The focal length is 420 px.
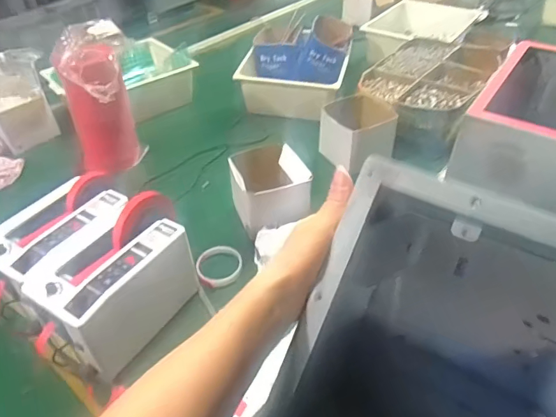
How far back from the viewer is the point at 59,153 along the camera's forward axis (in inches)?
41.02

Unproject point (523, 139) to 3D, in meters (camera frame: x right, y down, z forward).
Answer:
(0.314, -0.088, 0.544)

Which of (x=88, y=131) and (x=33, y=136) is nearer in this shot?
(x=88, y=131)

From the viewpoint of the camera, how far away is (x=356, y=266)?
57.9 cm

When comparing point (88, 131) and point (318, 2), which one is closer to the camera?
point (88, 131)

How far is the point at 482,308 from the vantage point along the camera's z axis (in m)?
0.54

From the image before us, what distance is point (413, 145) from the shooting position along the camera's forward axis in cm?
99.3

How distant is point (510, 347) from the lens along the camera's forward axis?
52.6cm

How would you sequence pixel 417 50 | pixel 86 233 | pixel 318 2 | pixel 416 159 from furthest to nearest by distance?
pixel 318 2 → pixel 417 50 → pixel 416 159 → pixel 86 233

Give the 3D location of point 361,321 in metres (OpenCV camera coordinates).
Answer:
(0.114, 0.156, 0.583)

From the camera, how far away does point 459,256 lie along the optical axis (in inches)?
21.56

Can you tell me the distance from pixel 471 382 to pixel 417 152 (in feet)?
1.92

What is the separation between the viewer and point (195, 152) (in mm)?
1039

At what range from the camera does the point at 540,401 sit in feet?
1.63

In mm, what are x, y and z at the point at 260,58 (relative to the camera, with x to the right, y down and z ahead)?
(-51, -438, 1233)

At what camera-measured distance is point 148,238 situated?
0.64m

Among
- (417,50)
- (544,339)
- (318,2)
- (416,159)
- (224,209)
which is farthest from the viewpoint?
(318,2)

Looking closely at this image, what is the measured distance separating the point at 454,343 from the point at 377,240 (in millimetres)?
165

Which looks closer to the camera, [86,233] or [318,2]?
[86,233]

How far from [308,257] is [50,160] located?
95.2 centimetres

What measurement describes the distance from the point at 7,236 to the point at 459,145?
696mm

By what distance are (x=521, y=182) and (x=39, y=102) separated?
1.11 meters

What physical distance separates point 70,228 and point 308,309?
1.671 ft
